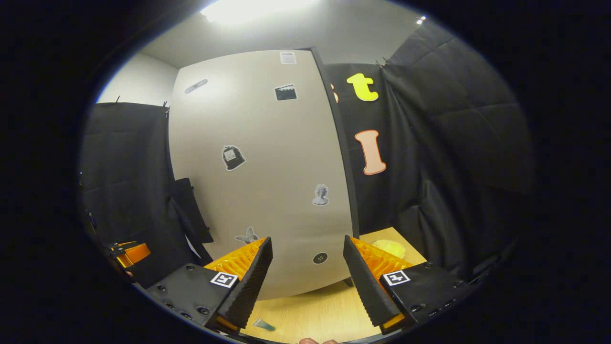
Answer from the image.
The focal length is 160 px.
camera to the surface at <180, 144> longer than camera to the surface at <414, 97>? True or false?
false
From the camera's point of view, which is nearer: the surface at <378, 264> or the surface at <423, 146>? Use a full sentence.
Comparing how far the surface at <378, 264> and the surface at <423, 146> are from the camera, the nearer is the surface at <378, 264>.
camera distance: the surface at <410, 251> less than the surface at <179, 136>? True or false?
false
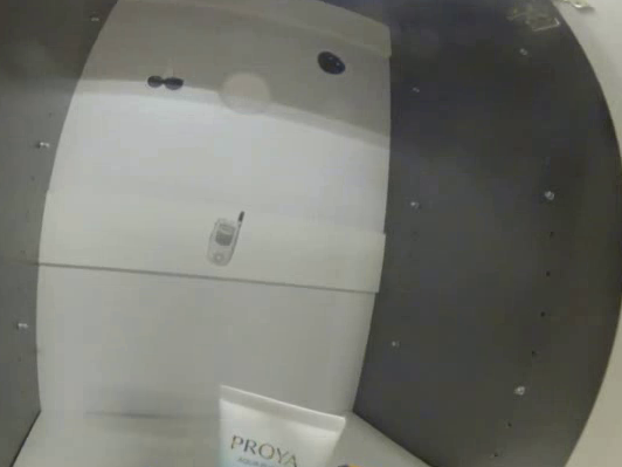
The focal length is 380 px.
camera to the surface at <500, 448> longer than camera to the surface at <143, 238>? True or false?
false
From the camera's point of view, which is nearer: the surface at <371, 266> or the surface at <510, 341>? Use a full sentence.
Comparing how far the surface at <371, 266> and the surface at <510, 341> are from the camera, the nearer is the surface at <510, 341>.
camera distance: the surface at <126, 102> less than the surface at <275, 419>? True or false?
false
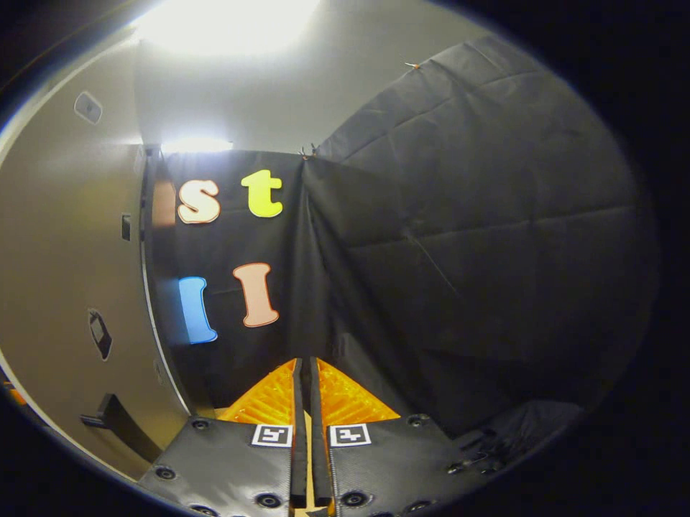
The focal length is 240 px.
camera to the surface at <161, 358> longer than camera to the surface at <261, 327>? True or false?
false
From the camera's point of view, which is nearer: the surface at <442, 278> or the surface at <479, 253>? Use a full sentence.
Comparing how far the surface at <442, 278> and the surface at <479, 253> are from the camera, the nearer is the surface at <479, 253>.
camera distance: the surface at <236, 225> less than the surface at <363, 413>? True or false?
false
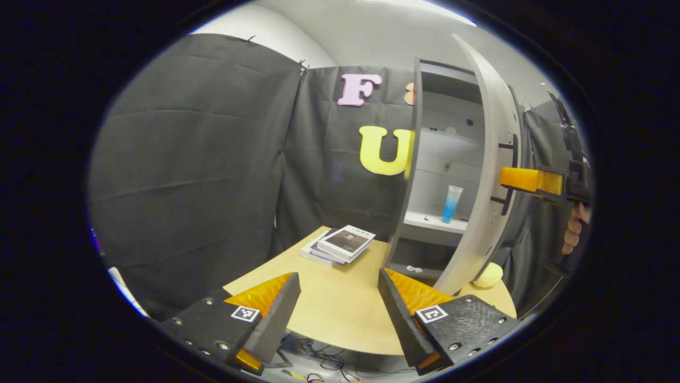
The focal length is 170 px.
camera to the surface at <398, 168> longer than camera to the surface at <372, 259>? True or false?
true
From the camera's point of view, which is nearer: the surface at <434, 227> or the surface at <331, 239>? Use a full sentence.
Comparing how far the surface at <434, 227> and the surface at <331, 239> are from the camera, the nearer is the surface at <434, 227>.
